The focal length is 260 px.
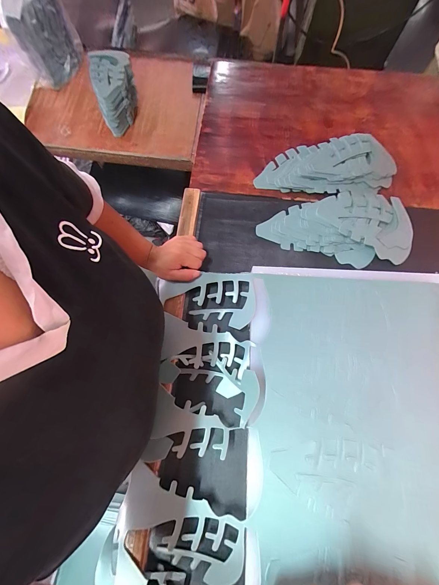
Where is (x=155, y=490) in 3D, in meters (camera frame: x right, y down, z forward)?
(-0.095, 0.293, 0.383)

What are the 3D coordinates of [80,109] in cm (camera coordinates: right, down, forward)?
(-50.3, -66.5, 93.6)

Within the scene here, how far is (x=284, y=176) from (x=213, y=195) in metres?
0.162

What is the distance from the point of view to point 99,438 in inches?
8.93

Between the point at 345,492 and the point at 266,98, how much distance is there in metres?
0.820

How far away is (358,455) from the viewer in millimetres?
385

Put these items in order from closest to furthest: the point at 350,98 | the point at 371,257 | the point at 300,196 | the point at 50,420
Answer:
the point at 50,420
the point at 371,257
the point at 300,196
the point at 350,98

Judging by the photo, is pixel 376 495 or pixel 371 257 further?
pixel 371 257

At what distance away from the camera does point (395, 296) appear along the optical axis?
0.452 m

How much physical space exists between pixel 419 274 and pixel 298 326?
0.248m

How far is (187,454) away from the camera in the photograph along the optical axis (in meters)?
0.429

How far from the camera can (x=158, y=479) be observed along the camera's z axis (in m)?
0.385

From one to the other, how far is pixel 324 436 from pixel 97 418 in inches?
13.12

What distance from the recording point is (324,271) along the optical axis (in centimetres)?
48.0

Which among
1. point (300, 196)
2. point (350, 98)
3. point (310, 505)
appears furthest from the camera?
point (350, 98)

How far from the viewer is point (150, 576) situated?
35.8 cm

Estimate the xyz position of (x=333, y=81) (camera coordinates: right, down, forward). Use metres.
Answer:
(0.281, -0.522, 0.639)

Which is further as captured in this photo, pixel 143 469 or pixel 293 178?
pixel 293 178

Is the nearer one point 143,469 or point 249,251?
point 143,469

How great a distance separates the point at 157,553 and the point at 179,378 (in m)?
0.249

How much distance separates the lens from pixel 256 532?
363 millimetres

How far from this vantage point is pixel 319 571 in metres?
0.340

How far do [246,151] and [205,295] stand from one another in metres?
0.374
